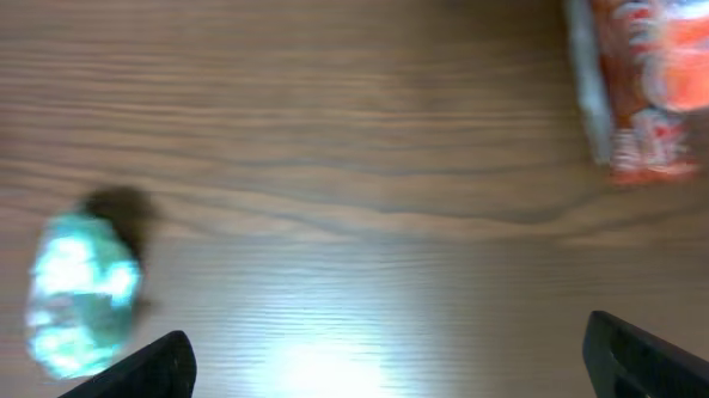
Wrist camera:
If x runs from the photo's left edge rightward, is the orange-red packet at (661, 72)'s x minus the teal packet at (80, 298)'s x positive?
[A] yes
[B] no
Answer: A
Scanning the photo from top to bottom, which of the teal packet at (80, 298) or the orange-red packet at (661, 72) would you reach first?
[A] the teal packet
[B] the orange-red packet
Answer: B
Which way should a wrist camera swing, right or left, to re-center its view from the teal packet at (80, 298) to the orange-red packet at (661, 72)?
[A] right
[B] left
Answer: A
If the image is revealed gradually from the bottom up, which of the orange-red packet at (661, 72) or the teal packet at (80, 298) appears first?
[A] the teal packet
[B] the orange-red packet
Answer: A
